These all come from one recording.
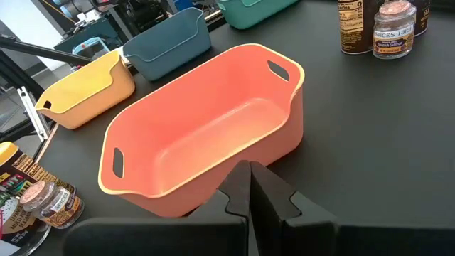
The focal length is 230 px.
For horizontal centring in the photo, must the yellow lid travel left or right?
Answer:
right
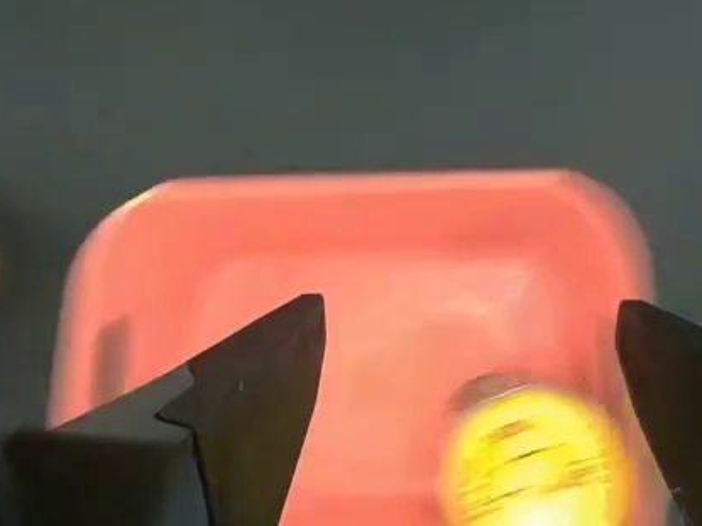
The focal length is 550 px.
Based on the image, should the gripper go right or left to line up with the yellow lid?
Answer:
right
